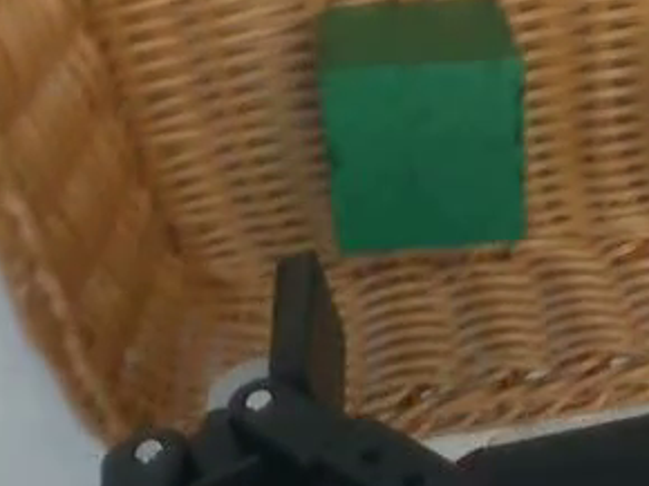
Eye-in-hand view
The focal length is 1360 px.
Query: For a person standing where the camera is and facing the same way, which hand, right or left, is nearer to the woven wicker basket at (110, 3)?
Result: left
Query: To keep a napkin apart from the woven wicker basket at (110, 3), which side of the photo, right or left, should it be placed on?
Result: right
